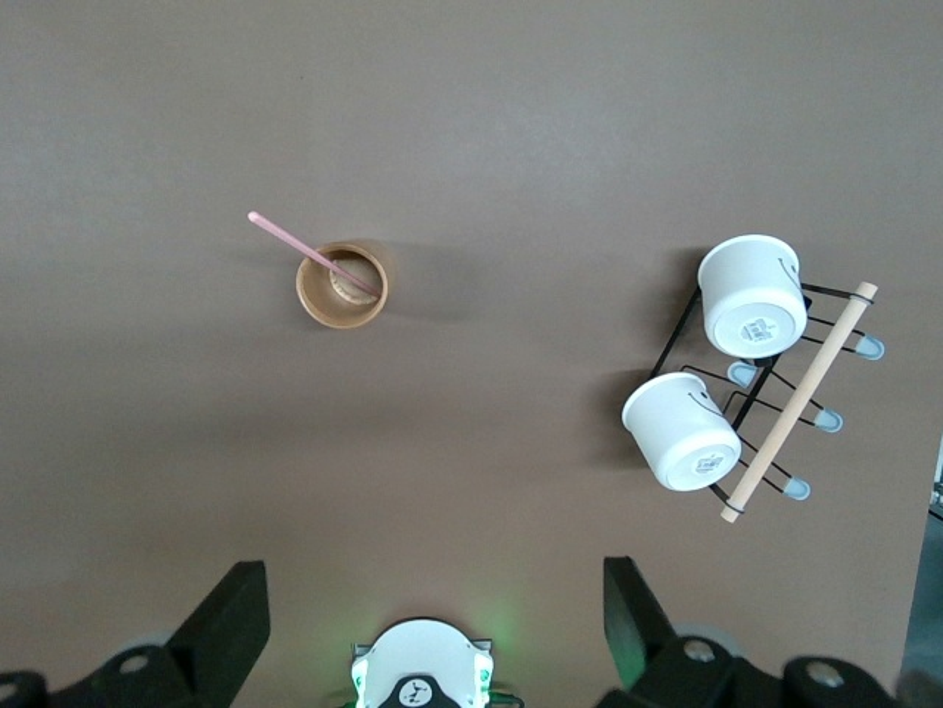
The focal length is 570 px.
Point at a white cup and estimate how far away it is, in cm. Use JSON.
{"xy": [747, 279], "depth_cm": 51.8}
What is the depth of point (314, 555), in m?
0.726
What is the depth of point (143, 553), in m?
0.716
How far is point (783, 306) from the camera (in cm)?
50.6
